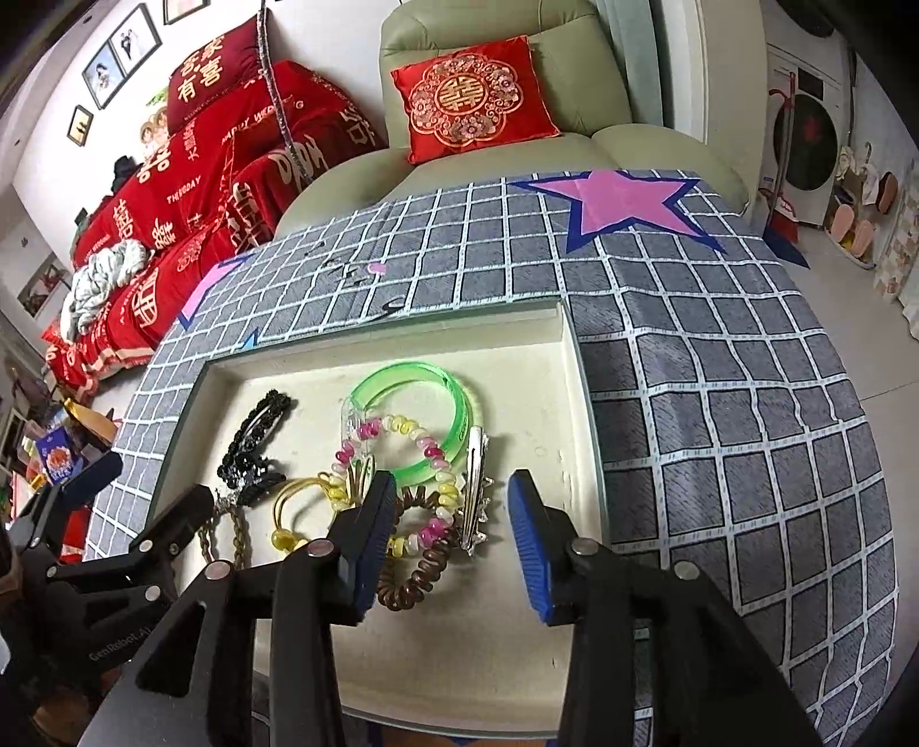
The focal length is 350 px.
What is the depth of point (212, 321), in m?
0.37
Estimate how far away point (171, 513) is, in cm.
11.2
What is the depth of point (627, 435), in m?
0.17
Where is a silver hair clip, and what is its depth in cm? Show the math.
Location: (477, 501)
Edge pixels: (472, 555), (483, 430)
Span in the image = sqrt((483 - 472)**2 + (555 - 430)**2) = 125 px
Physical span ~ 6.4 cm
Depth = focal length * physical span / span in the image = 350 * 6.4 / 125 = 17.9 cm
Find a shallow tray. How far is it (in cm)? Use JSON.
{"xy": [470, 662], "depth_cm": 12.8}
